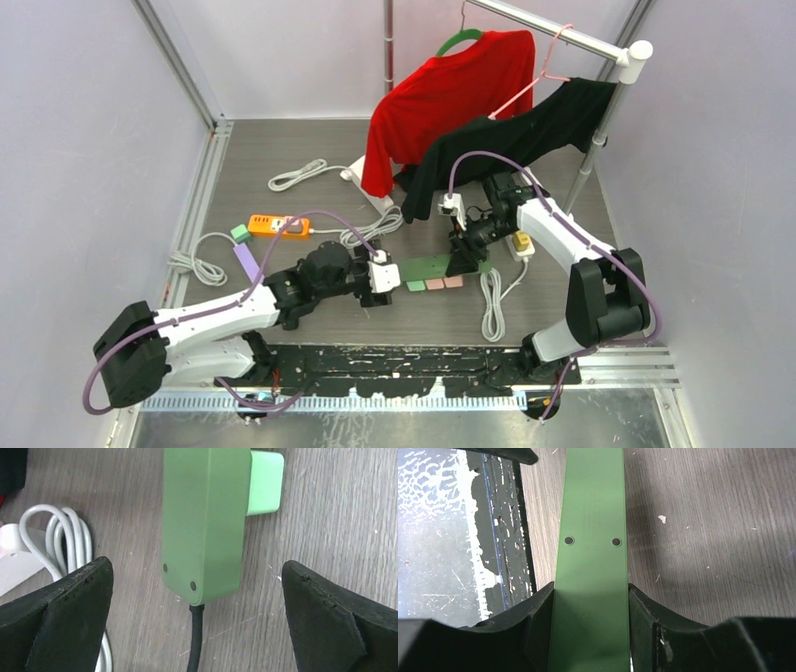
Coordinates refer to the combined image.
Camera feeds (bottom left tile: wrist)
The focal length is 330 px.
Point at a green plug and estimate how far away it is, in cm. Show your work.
Position in the image: (265, 481)
Edges: (263, 514), (268, 452)
Span in the image = √((268 - 263)² + (514 - 452)²) = 62 px
True span ≈ 3.9 cm
Depth = focal length × true span / span in the image = 330 × 3.9 / 62 = 20.8 cm
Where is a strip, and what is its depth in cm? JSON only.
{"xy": [207, 472], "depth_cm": 16.2}
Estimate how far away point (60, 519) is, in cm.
30.3
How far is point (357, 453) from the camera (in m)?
0.233
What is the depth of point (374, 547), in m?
0.219
